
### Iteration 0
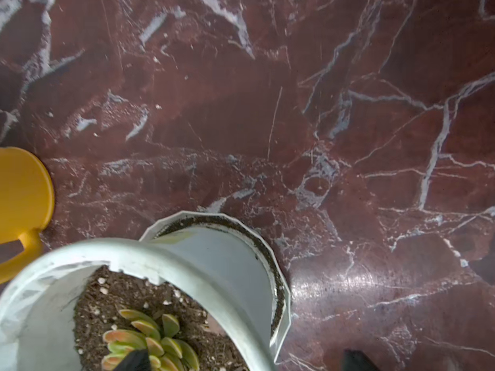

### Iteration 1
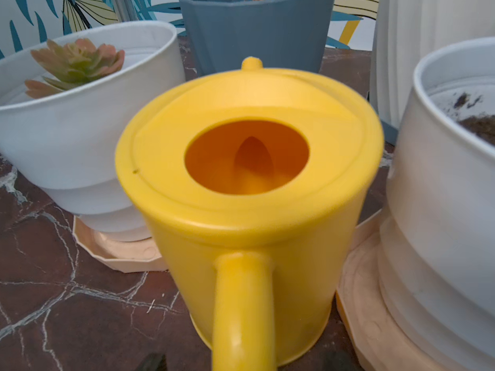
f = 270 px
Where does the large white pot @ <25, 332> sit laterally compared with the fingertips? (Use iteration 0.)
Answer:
The side-to-side move that centers the gripper on the large white pot @ <25, 332> is 12.8 cm left.
